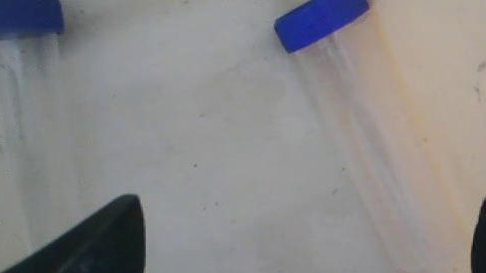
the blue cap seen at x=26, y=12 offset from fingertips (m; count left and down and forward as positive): (0.091, -0.042, 0.058)
